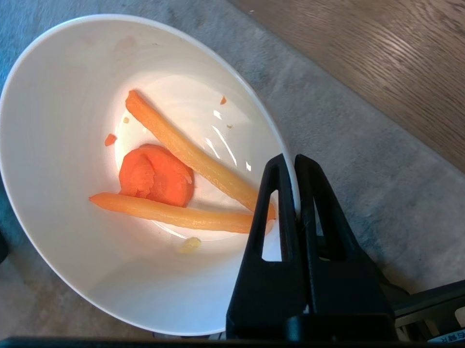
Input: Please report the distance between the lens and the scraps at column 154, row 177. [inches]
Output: 5.9 in or so.
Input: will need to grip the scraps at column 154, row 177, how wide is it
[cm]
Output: Looks like 2.6 cm.
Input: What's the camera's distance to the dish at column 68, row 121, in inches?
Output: It's about 5.4 in away.
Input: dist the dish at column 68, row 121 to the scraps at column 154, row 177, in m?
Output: I'd say 0.044 m.
